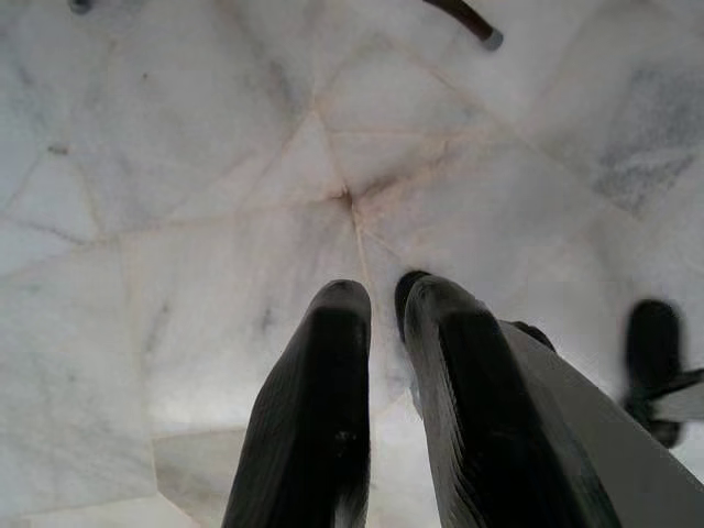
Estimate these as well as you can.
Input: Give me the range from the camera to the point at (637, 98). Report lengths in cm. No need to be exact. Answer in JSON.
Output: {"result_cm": 63}
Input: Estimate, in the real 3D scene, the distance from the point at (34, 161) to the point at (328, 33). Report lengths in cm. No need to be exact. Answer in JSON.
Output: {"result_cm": 50}
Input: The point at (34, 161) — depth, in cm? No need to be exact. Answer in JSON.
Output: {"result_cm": 71}
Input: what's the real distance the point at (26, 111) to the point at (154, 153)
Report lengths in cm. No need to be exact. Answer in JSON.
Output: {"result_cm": 23}
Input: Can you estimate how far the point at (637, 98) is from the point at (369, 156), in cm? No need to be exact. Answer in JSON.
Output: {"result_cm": 39}
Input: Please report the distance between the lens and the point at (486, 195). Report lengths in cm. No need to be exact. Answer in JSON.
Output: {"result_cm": 64}
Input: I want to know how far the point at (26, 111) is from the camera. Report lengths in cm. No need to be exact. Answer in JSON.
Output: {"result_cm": 71}
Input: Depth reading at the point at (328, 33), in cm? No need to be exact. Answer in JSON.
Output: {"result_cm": 66}
